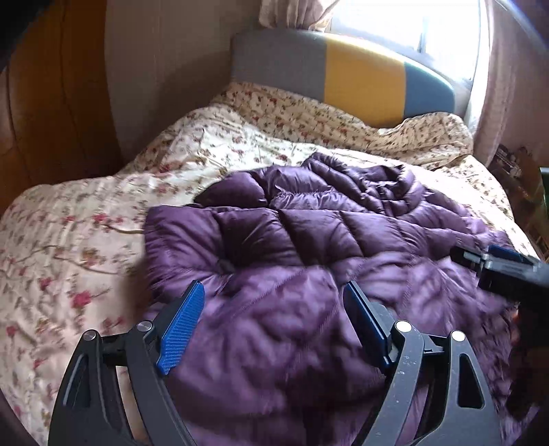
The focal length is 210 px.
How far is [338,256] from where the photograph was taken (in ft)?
0.49

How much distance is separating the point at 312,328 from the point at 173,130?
0.62 meters

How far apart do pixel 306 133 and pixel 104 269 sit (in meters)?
0.77

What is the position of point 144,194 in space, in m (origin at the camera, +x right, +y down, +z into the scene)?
(-0.167, -0.046, 0.232)

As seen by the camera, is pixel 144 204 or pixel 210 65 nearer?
pixel 144 204

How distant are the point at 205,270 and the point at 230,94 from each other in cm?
77.3

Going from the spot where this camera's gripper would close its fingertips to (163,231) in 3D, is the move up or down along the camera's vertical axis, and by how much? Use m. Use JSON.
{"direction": "up", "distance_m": 0.034}

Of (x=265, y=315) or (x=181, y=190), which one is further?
(x=181, y=190)

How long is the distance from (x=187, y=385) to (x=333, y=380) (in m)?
0.07

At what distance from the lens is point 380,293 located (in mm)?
120

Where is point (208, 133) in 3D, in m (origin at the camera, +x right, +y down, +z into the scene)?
(-0.158, -0.228, 0.449)

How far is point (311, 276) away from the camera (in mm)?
133

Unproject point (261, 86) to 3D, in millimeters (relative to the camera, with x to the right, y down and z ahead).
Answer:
(-52, -546, 673)

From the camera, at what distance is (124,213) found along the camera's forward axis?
0.684 feet

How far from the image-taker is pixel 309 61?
61.8cm

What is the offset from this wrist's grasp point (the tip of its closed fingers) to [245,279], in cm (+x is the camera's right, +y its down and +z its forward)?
(-1.9, -0.3, 0.3)

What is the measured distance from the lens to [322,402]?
0.08 metres

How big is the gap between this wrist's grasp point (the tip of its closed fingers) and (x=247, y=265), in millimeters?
28

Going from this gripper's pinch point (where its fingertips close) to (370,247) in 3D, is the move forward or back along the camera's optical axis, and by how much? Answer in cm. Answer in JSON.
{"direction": "forward", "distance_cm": 2.1}

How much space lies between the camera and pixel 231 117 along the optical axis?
0.60m

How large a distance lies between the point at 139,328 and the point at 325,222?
0.15m

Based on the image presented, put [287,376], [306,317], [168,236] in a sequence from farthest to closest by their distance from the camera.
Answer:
1. [168,236]
2. [306,317]
3. [287,376]

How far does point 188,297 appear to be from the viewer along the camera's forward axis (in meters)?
0.09

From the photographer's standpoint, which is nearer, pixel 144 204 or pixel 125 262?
pixel 125 262

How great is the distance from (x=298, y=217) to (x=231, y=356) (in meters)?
0.12

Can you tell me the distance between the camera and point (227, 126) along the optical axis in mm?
525

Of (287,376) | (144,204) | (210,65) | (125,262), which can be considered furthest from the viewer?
(210,65)
